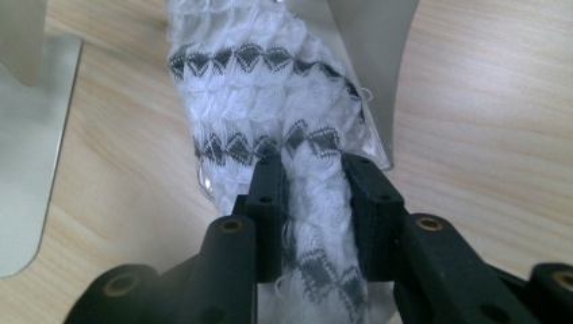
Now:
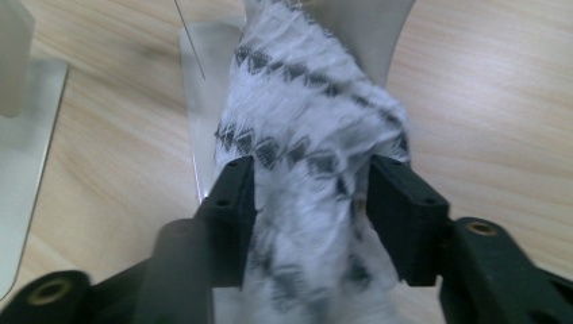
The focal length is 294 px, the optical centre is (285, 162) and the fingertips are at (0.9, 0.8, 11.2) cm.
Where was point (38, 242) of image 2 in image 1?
[59, 212]
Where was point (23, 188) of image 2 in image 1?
[43, 160]
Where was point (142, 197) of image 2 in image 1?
[159, 168]
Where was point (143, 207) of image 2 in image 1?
[161, 177]
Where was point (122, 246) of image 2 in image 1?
[141, 215]
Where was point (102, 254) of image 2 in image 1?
[122, 223]
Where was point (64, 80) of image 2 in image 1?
[78, 55]
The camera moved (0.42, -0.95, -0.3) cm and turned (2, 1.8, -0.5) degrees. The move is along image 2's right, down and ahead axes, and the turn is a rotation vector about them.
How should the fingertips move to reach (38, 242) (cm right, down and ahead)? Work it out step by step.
Same point in image 1: (59, 212)
Lens distortion: small
With the camera's turn undone = (59, 212) rotated by (-2, -1.8, 0.5) degrees = (42, 222)
Parallax in y = 222 - 242 = -20 px
Pixels from centre = 222 - 162 = 60 px
Depth = (focal length * move down - pixels from centre * move ahead) / parallax = (294 * (-0.95) - 60 * (-0.3)) / (-20) = (-279.3 - (-18)) / (-20) = -261.3 / (-20) = 13.1 cm
Right of the camera = (x - centre x) * depth / focal length = (38 - 285) * 13.1 / 294 = -11.0 cm
Down from the camera = (y - centre y) * depth / focal length = (242 - 162) * 13.1 / 294 = 3.6 cm
From the fingertips = (right, down, depth) - fingertips = (-11.0, 3.6, 13.1) - (0.9, 0.8, 11.2) = (-11.9, 2.8, 1.9) cm
Between the fingers? no
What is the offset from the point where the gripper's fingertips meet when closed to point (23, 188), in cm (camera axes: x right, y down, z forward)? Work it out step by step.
Same point in image 1: (43, 160)
Lens distortion: small
With the camera's turn undone = (43, 160) rotated by (-2, -1.8, 0.5) degrees = (27, 168)
Parallax in y = 168 - 188 = -20 px
Pixels from centre = 168 - 162 = 6 px
Depth = (focal length * move down - pixels from centre * move ahead) / parallax = (294 * (-0.95) - 6 * (-0.3)) / (-20) = (-279.3 - (-1.8)) / (-20) = -277.5 / (-20) = 13.9 cm
Right of the camera = (x - centre x) * depth / focal length = (23 - 285) * 13.9 / 294 = -12.4 cm
Down from the camera = (y - centre y) * depth / focal length = (188 - 162) * 13.9 / 294 = 1.2 cm
From the fingertips = (right, down, depth) - fingertips = (-12.4, 1.2, 13.9) - (0.9, 0.8, 11.2) = (-13.3, 0.4, 2.7) cm
Between the fingers? no
